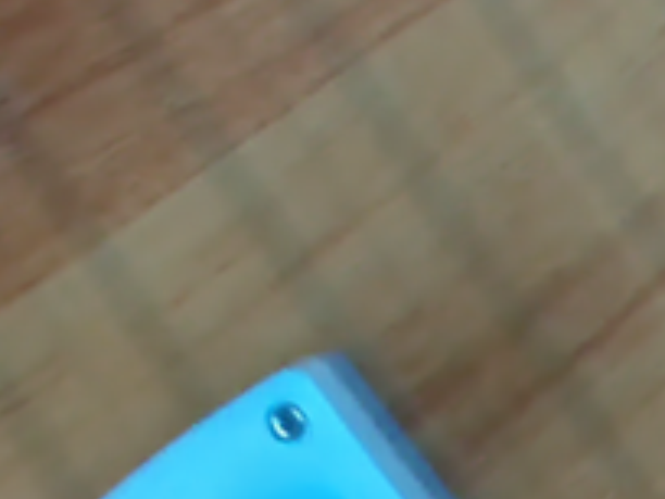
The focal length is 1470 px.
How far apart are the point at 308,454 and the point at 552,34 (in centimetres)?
13.3

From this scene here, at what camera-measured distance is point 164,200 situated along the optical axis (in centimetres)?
38.4

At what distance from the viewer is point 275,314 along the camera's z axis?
0.380 metres

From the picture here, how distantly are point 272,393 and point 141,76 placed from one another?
0.113 m

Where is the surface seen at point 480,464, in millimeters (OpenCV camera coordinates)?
(38, 55, 374)

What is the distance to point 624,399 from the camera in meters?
0.370

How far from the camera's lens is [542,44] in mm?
373

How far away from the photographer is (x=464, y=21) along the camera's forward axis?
37.5 cm

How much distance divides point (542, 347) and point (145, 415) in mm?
104

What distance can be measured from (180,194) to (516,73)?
0.092 m

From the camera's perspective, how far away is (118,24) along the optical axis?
0.385 metres

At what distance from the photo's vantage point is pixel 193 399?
38.3cm

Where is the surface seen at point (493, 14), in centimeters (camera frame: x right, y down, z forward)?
(4.1, -6.0, 37.4)

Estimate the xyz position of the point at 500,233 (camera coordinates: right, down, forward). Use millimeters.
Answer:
(43, -4, 374)

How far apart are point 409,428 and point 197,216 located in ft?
0.253

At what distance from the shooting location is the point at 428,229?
0.376 metres

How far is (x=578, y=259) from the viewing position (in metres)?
0.372

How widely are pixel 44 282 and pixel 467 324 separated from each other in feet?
0.360
